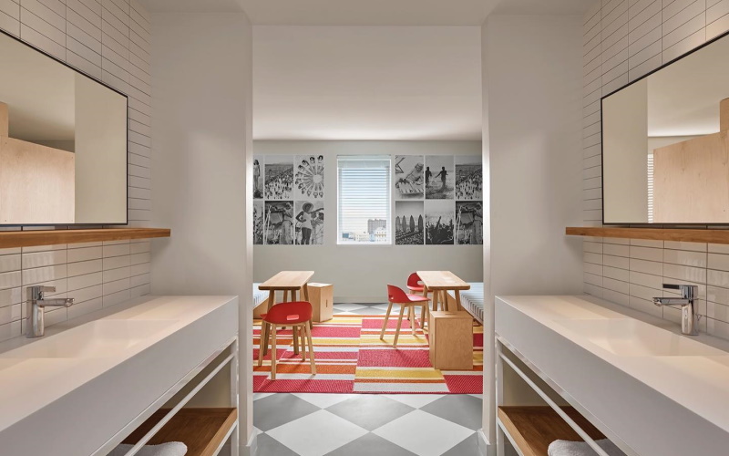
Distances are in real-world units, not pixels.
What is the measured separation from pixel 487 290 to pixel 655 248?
902 mm

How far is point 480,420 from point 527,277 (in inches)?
44.3

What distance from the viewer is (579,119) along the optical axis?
2516mm

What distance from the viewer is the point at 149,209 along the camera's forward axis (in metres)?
2.50

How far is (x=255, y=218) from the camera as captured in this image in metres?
6.92

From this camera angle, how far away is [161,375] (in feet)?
4.95

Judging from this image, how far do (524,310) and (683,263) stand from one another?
674 mm

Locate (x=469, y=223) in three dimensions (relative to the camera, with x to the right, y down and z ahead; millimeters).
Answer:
(1739, -68, 6988)

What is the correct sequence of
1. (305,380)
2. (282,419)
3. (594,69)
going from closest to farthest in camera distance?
(594,69) < (282,419) < (305,380)

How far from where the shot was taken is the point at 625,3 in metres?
2.13

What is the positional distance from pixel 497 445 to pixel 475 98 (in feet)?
11.3

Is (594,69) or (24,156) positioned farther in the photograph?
(594,69)

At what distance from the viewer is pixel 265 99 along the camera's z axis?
4.57 metres

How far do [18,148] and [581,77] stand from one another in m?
2.78

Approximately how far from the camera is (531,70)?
8.21ft

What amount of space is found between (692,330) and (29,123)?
8.54 ft

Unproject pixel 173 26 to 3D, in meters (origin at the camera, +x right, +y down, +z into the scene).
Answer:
(-1.12, -1.18, 2.48)

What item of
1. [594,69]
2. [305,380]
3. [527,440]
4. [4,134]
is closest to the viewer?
[4,134]

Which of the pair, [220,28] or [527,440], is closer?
[527,440]

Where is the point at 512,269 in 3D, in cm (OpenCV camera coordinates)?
(88, 25, 250)

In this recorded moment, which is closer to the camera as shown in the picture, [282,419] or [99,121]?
[99,121]

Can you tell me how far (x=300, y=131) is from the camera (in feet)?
20.3

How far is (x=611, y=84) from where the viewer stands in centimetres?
223
